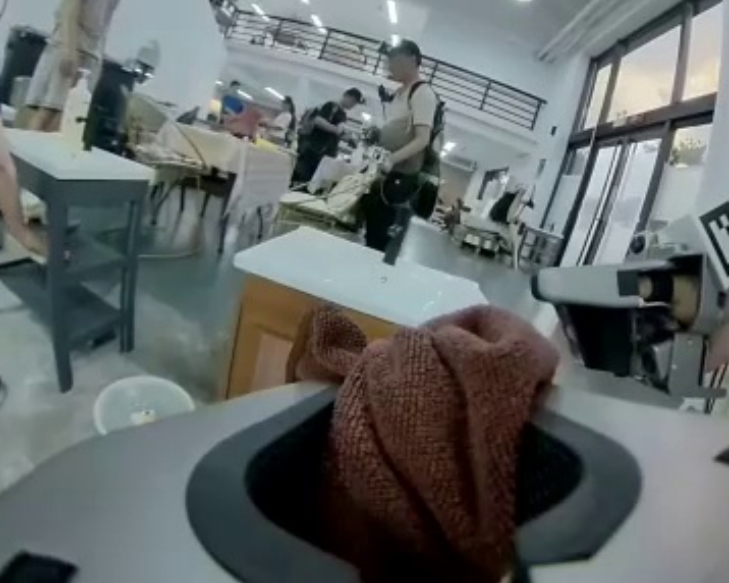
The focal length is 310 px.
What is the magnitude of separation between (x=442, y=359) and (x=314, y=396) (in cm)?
4.2

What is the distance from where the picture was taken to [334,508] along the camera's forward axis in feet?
0.312

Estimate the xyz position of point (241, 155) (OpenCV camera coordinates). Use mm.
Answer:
(-669, -688, 1487)

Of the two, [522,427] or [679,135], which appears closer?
[522,427]

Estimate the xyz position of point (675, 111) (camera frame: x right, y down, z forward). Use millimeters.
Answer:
(3437, -1846, 2007)

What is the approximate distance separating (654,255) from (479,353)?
0.727ft

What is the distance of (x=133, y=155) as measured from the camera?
4.160 ft

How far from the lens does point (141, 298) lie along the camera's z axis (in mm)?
1139

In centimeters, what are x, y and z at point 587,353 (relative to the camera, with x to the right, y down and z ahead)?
(17.2, 5.6, 21.0)

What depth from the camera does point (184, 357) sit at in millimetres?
1189

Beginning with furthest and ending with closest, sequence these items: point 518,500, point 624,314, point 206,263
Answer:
1. point 206,263
2. point 624,314
3. point 518,500

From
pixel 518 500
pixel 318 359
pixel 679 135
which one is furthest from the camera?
pixel 679 135

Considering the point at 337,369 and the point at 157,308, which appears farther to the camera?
the point at 157,308

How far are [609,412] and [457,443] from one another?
4.4 cm

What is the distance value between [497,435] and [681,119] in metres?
4.244

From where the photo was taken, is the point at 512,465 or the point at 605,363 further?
the point at 605,363

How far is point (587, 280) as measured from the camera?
0.186 meters

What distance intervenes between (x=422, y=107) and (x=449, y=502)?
174.6cm

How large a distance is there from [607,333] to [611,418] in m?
0.182

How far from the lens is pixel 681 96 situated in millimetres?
1907

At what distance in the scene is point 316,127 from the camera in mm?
2984

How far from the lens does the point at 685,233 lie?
16.2 centimetres

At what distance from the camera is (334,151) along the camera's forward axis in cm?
303.3
